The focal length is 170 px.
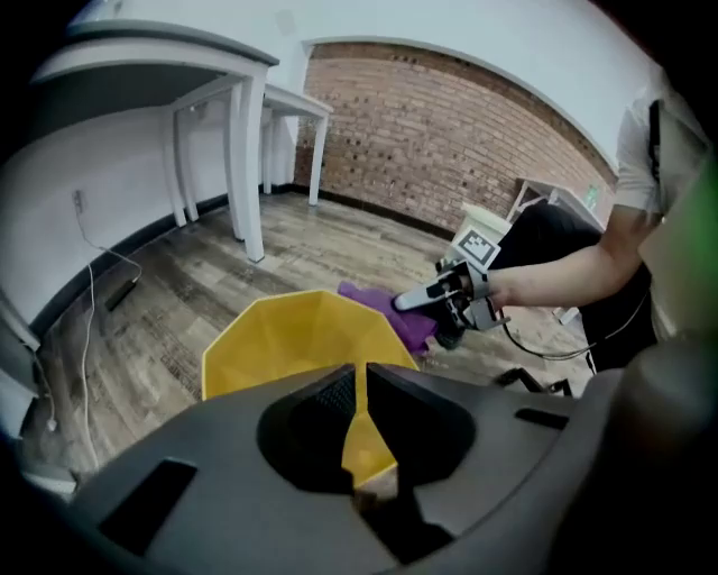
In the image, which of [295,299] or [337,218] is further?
[337,218]

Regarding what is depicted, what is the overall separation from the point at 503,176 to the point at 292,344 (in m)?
1.68

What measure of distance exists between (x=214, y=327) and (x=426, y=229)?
1529 millimetres

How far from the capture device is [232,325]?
16.4 cm

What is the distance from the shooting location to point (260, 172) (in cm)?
120.2

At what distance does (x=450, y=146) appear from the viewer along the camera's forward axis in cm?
95.7

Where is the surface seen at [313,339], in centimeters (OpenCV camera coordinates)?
(-8.3, 10.3, 29.5)

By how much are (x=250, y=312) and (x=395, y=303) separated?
0.643 ft

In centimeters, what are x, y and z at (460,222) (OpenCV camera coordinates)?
(85.5, -51.2, 125.8)

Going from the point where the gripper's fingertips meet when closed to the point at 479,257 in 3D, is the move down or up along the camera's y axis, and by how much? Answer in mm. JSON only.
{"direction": "up", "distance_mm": 92}

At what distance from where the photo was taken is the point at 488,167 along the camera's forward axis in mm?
947

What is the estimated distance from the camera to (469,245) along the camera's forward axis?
0.759 ft

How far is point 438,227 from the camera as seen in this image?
133.8 cm

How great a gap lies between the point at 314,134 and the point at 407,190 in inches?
37.10

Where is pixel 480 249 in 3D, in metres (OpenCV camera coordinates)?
(0.188, -0.052, 0.227)

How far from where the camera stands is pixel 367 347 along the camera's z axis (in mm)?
251

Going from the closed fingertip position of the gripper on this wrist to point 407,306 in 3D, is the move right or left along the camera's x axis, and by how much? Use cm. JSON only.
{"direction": "right", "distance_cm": 6.3}

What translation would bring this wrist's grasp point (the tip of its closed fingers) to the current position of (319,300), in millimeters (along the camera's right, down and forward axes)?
(-66, -29, 133)

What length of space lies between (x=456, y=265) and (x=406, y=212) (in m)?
1.30

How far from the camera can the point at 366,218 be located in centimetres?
132.1

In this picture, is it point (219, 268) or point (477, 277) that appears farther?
point (219, 268)

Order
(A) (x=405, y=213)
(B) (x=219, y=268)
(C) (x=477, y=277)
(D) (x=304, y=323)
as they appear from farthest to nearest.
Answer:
(A) (x=405, y=213) → (B) (x=219, y=268) → (D) (x=304, y=323) → (C) (x=477, y=277)

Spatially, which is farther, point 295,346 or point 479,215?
point 479,215

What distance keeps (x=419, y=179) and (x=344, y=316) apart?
4.481ft

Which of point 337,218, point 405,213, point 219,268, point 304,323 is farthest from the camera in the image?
point 405,213

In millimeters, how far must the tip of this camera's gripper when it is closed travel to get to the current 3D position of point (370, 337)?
137

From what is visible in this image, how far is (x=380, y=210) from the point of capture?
1.40 m
